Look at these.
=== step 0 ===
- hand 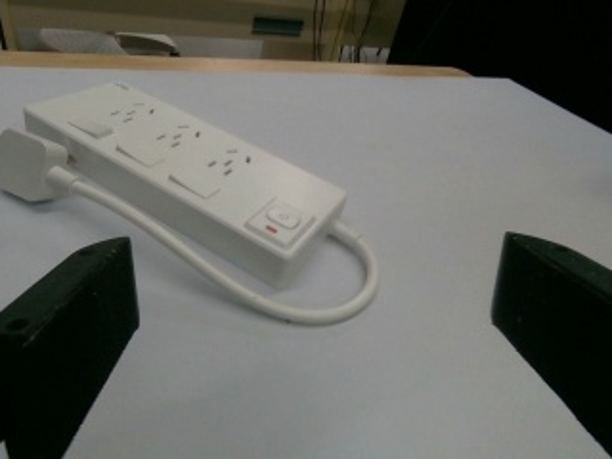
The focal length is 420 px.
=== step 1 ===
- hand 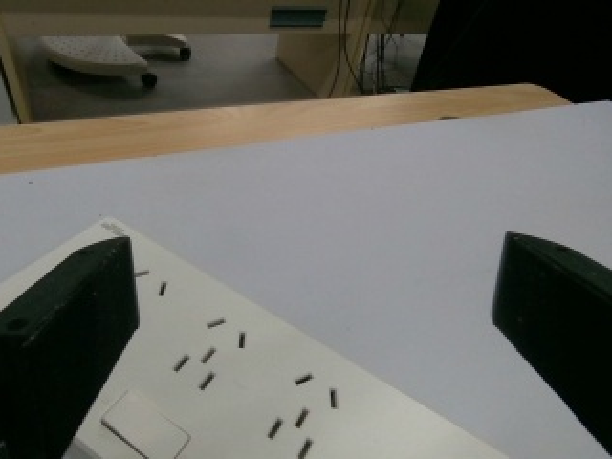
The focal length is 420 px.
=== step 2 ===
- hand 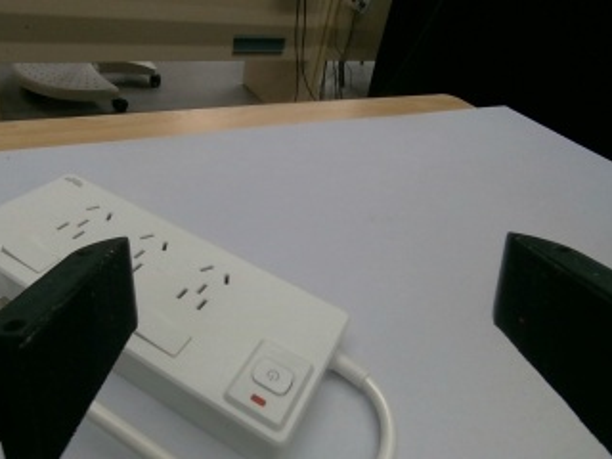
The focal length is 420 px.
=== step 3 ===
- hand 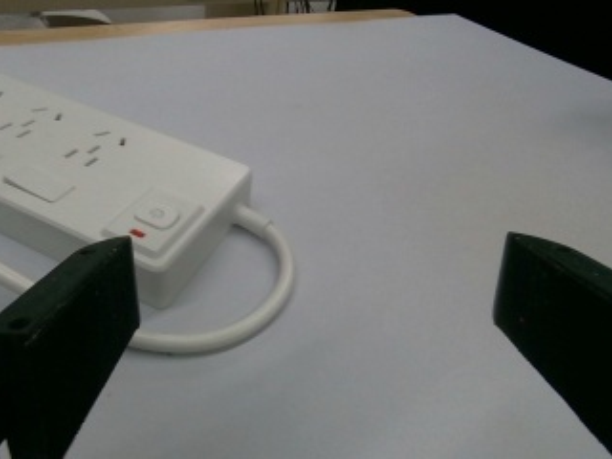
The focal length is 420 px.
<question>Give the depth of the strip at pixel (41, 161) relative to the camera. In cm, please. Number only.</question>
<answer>19.2</answer>
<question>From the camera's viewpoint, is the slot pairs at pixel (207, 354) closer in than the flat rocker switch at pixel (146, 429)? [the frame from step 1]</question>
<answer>No</answer>
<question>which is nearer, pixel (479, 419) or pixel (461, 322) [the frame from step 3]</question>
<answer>pixel (479, 419)</answer>
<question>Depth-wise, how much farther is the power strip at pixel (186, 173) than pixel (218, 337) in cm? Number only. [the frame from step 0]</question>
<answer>5.3</answer>
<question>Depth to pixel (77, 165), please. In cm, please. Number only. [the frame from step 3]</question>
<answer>19.5</answer>
